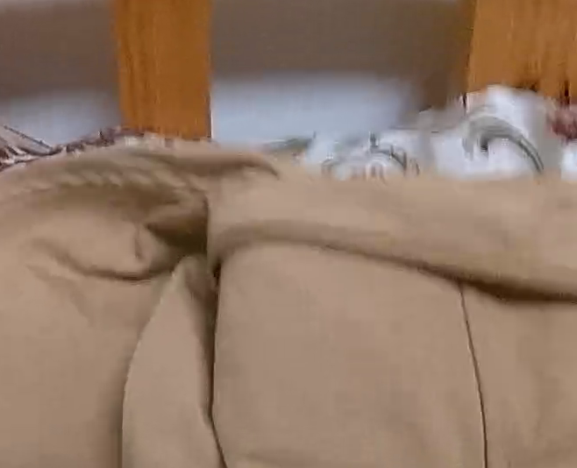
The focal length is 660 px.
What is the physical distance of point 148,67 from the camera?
1.035 feet

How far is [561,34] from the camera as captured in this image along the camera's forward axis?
35.6 centimetres

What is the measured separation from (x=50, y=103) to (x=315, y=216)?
213mm

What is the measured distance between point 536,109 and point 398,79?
0.080 metres

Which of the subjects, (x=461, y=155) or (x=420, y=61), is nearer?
(x=461, y=155)

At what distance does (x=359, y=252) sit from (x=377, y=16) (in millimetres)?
226

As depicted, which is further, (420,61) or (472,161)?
(420,61)

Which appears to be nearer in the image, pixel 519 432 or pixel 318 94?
pixel 519 432

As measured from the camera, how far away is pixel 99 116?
1.074 feet

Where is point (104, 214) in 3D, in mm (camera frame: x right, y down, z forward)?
(-65, -8, 226)

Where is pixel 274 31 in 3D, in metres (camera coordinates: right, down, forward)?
(-0.006, -0.110, 0.339)

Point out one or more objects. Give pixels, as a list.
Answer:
- tan garment [324,392]

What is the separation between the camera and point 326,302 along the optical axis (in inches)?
6.07

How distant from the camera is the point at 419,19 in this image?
35.2cm

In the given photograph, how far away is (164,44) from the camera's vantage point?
0.312 meters

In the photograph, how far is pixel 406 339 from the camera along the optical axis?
0.150 m

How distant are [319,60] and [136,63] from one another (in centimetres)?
10.1

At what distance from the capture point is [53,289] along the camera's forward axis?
205 mm
